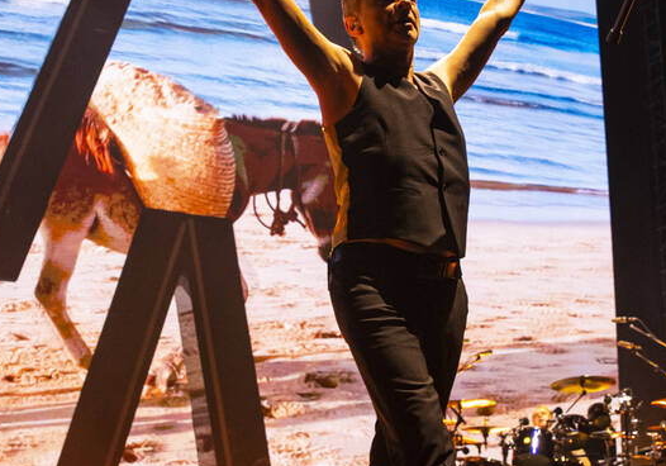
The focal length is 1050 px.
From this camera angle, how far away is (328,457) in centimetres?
594

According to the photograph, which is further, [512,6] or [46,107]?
[46,107]

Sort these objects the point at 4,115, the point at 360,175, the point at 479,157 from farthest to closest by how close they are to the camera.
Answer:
the point at 479,157 → the point at 4,115 → the point at 360,175

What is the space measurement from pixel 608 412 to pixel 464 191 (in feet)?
14.8

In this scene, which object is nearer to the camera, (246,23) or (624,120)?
(246,23)

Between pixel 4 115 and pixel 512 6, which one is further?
pixel 4 115

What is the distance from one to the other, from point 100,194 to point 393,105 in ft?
12.7

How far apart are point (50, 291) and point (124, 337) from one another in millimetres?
483

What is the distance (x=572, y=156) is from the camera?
23.4ft

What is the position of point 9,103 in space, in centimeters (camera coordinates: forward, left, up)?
(547, 172, 70)

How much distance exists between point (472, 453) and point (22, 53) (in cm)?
380

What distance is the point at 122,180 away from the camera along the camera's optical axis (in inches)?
230

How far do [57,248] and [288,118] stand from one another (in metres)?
1.62

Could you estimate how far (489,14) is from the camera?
239 cm

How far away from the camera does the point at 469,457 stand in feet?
19.7

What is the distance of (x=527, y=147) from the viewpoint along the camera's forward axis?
6958 millimetres

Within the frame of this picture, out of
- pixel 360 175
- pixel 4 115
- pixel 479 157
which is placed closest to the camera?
pixel 360 175

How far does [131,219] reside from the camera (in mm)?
5821

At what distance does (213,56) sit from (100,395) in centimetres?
205

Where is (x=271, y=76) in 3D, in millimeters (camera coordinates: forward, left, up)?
(6265, 369, 920)

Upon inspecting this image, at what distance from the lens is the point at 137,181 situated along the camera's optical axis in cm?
590

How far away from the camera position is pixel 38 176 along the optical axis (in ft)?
18.1

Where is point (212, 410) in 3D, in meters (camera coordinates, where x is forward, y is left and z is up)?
(5.76, 0.67, -0.98)
